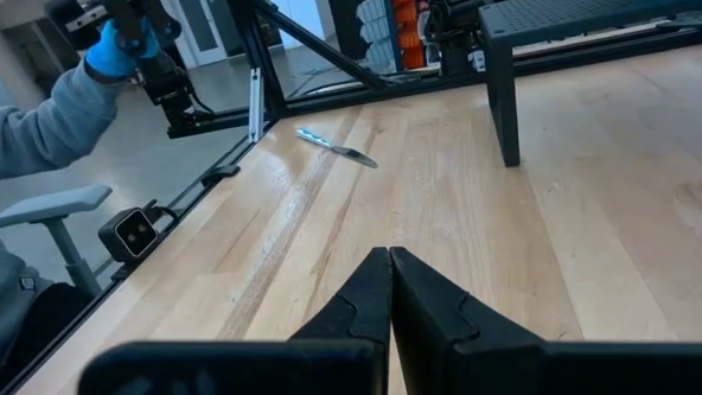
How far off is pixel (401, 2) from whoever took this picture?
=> About 2.39 meters
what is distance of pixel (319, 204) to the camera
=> About 0.45 meters
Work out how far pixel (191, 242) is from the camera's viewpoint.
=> About 0.45 meters
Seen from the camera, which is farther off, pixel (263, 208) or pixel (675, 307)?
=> Pixel (263, 208)
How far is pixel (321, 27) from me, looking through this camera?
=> About 4.41 meters
